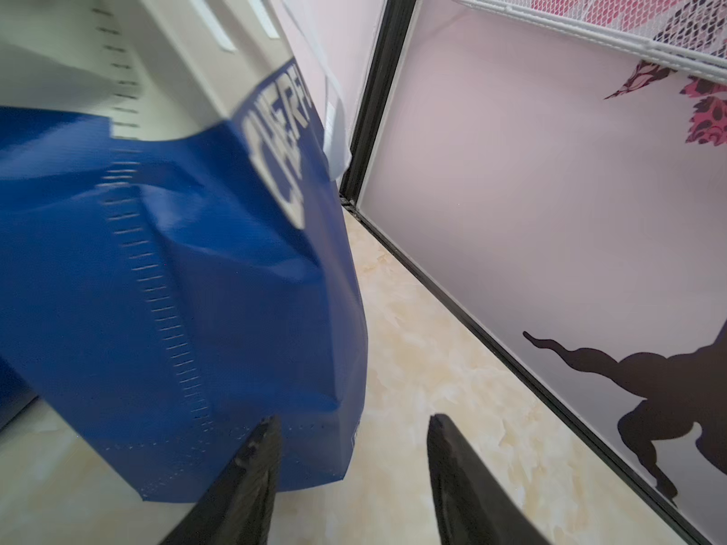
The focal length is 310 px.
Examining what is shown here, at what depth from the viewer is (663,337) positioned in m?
0.31

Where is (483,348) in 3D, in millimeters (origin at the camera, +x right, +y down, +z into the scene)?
(131, 77, 346)

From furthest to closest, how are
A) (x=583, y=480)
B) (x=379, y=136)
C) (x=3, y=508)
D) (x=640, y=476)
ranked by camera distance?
1. (x=379, y=136)
2. (x=640, y=476)
3. (x=583, y=480)
4. (x=3, y=508)

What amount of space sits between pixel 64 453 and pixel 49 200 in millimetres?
184

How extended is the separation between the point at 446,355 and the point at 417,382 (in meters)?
0.05

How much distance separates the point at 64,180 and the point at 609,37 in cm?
40.6

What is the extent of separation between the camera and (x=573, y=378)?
0.38m

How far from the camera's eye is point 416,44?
0.44 m

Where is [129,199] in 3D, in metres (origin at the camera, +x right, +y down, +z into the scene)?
(-0.049, -0.014, 0.062)

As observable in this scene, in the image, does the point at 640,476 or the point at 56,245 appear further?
the point at 640,476

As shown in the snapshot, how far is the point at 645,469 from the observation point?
0.34 m

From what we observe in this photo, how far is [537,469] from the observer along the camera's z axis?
0.844 feet

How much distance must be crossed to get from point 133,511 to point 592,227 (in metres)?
0.43

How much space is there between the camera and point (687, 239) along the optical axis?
28.3 cm

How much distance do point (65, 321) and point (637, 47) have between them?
417mm

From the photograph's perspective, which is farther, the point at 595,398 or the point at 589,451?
the point at 595,398

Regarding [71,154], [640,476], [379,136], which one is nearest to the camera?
[71,154]

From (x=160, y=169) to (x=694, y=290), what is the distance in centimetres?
40.8

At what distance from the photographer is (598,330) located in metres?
0.35

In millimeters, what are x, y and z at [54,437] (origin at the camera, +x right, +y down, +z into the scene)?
(-177, 88, 171)

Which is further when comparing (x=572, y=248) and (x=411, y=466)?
(x=572, y=248)

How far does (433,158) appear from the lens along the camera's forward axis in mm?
461

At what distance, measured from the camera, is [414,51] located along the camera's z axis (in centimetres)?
44.7
